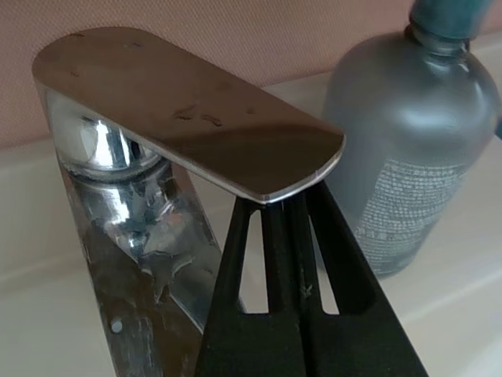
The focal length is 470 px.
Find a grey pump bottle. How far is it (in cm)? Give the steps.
Pixel: (411, 93)
Endpoints: (356, 46), (492, 135)
Size in the image = sqrt((492 - 356)^2 + (135 - 46)^2) = 163 px
True size: about 6.4 cm
Depth = focal length * true size / size in the image = 470 * 6.4 / 163 = 18.5 cm
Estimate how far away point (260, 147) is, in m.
0.102
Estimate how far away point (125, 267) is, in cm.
14.3
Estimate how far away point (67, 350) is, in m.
0.276
